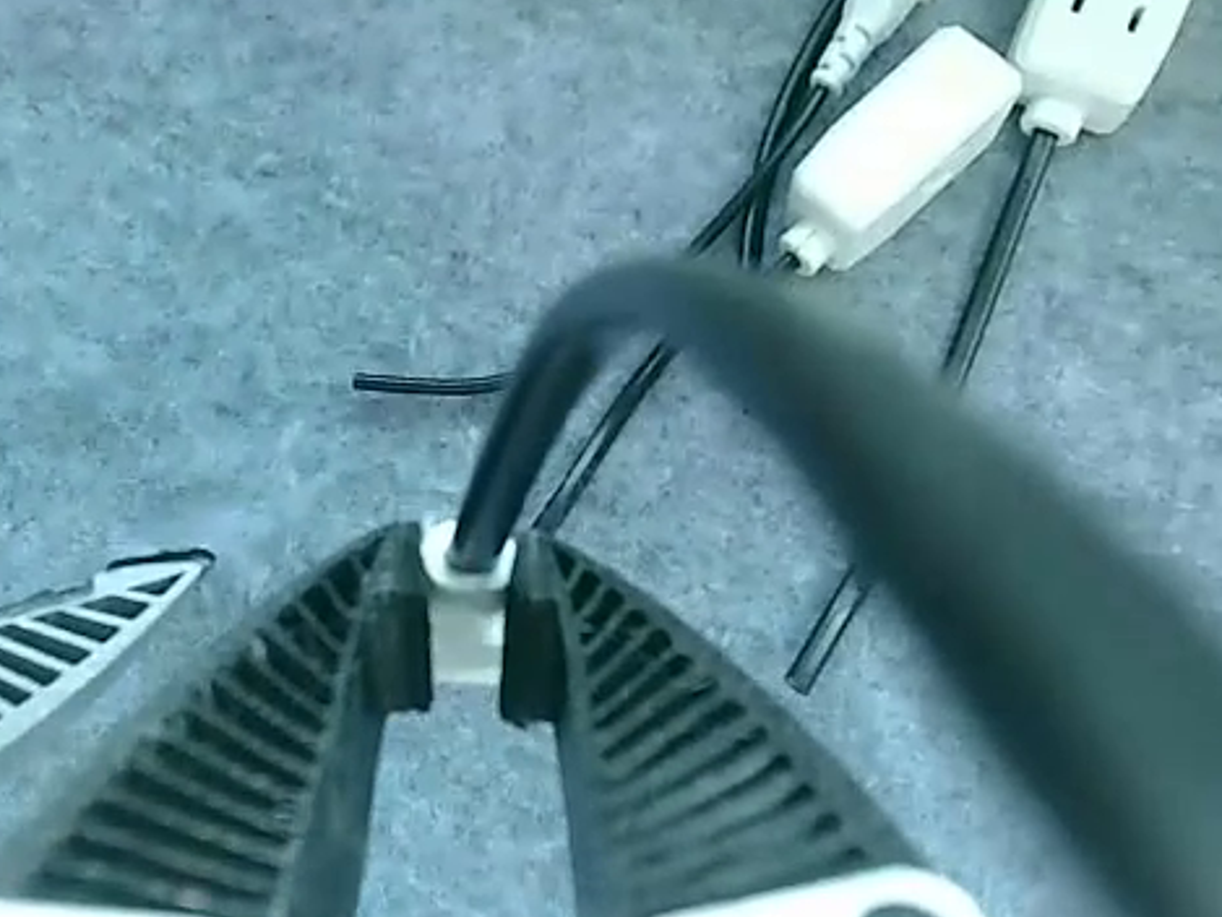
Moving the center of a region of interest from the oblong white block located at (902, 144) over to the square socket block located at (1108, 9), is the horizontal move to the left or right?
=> right
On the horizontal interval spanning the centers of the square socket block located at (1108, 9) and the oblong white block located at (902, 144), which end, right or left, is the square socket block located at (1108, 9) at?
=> right
